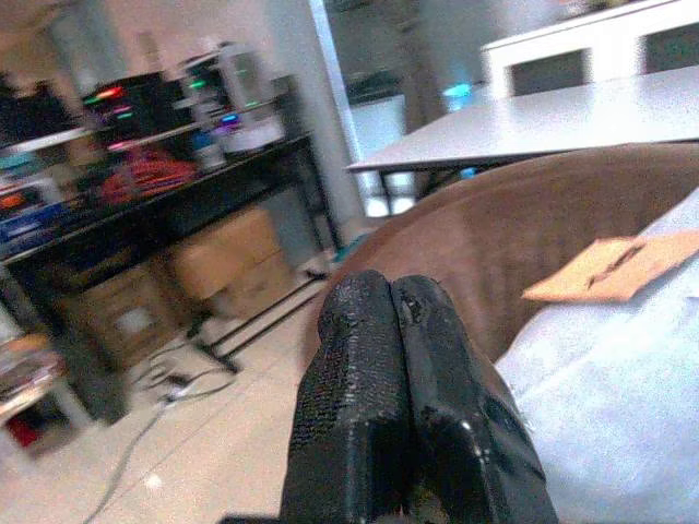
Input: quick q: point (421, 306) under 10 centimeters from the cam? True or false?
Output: True.
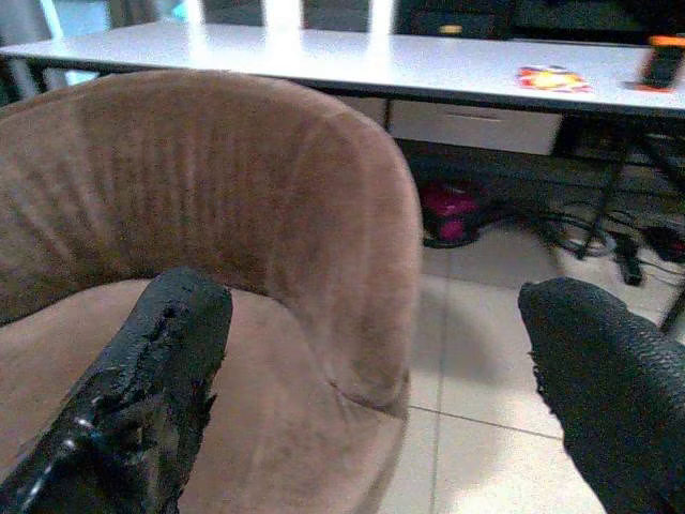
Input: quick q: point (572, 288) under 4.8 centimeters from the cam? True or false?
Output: False.
